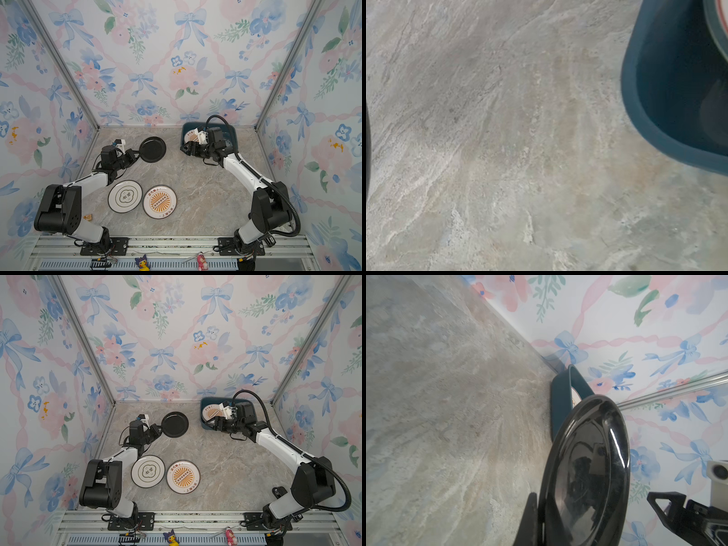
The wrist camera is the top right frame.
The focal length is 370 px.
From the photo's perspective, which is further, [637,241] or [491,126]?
[491,126]

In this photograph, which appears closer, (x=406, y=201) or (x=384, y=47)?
(x=406, y=201)

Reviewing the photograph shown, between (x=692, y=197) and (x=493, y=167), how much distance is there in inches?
6.06

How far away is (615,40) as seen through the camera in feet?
1.088

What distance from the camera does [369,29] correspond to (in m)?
0.504

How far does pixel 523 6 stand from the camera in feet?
1.262

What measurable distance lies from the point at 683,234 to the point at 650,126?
8.6 centimetres

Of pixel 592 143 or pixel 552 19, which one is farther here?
pixel 552 19

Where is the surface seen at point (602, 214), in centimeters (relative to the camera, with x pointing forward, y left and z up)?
(29.4, -3.6, -5.5)

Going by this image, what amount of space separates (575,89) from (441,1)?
8.66 inches

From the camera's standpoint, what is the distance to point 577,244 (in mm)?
295

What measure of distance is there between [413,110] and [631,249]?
0.270 meters

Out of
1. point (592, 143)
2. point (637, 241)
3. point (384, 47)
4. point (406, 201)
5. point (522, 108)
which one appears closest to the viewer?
point (637, 241)

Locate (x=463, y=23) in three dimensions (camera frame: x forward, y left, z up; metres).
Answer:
(0.416, 0.095, 0.117)

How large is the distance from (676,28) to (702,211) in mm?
108

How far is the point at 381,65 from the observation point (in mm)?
468

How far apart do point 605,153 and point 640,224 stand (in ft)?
0.177

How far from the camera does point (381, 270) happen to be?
14.50 inches

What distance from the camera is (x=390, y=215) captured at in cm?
38.5

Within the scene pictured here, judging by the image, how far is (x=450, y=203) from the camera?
0.354 meters

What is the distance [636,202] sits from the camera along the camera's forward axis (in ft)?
0.944

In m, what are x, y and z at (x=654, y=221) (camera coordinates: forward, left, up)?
(0.280, -0.066, -0.055)

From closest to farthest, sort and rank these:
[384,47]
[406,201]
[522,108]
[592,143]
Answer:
[592,143] < [522,108] < [406,201] < [384,47]
